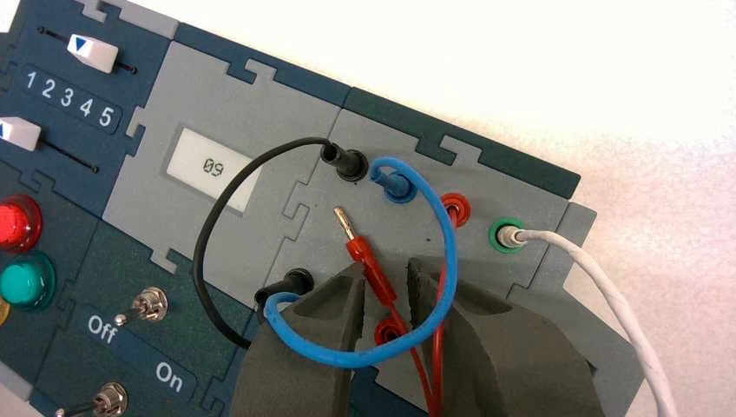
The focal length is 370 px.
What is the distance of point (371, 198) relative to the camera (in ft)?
0.511

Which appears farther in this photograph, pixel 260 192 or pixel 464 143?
pixel 260 192

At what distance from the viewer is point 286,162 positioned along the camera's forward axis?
16.6 centimetres

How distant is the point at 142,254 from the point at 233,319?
0.059m

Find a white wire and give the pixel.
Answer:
(599, 279)

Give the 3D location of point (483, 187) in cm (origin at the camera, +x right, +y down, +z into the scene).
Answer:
(4.6, -0.8, 14.5)

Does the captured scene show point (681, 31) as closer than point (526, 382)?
No

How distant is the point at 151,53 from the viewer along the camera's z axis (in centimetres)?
18.7

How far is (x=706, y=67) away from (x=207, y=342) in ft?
0.979

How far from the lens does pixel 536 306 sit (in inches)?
5.45

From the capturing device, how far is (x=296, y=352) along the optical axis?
0.237ft

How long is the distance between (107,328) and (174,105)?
118 mm

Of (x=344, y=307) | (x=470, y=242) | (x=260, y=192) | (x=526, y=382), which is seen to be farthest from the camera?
(x=260, y=192)

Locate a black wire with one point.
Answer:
(204, 234)

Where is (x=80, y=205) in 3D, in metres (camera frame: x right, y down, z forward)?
(-0.151, -0.001, 0.193)

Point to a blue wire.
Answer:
(450,278)

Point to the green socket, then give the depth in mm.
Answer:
(505, 234), 137 mm

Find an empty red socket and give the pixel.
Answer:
(387, 330)

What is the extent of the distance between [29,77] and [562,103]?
306 millimetres

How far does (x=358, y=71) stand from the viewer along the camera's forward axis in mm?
246

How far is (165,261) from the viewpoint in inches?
7.05

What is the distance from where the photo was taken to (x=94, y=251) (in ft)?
0.622
